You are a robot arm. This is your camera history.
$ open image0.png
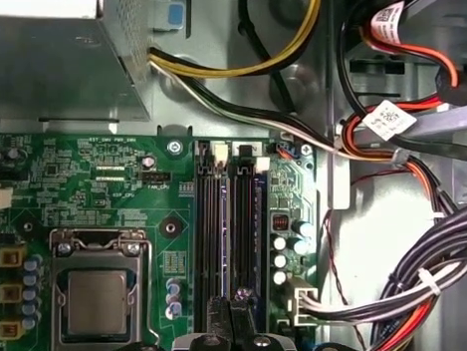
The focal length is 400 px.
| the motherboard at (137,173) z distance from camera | 8.3 inches |
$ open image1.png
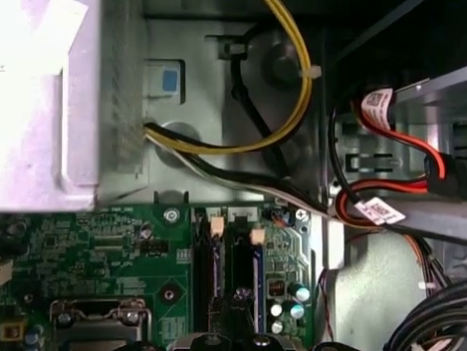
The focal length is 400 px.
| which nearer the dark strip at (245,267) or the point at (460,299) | the point at (460,299) |
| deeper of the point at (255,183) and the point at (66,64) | the point at (255,183) |
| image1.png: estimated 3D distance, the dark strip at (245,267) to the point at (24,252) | 4.7 inches |
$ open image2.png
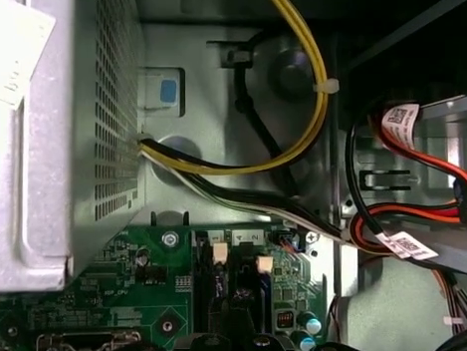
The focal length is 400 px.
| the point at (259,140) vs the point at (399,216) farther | the point at (259,140) |
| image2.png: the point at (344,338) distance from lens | 9.0 inches |
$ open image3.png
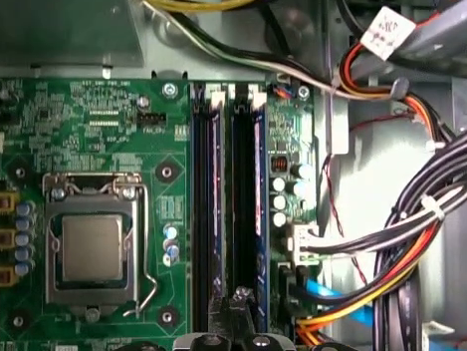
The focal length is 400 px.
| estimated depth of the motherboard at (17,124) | 7.7 inches |
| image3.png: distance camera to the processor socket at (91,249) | 7.7 inches |
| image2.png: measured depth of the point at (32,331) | 7.5 inches |
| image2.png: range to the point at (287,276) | 8.3 inches |
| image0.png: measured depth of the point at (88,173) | 8.2 inches |
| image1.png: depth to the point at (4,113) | 2.9 inches |
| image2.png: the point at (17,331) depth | 7.4 inches |
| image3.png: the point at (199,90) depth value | 8.1 inches |
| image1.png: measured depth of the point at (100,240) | 8.4 inches |
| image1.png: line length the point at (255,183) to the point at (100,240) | 3.6 inches |
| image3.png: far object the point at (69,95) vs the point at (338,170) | the point at (338,170) |
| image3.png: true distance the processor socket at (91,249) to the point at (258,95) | 4.5 inches |
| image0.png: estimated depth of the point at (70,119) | 8.2 inches |
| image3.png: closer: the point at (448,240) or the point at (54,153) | the point at (54,153) |
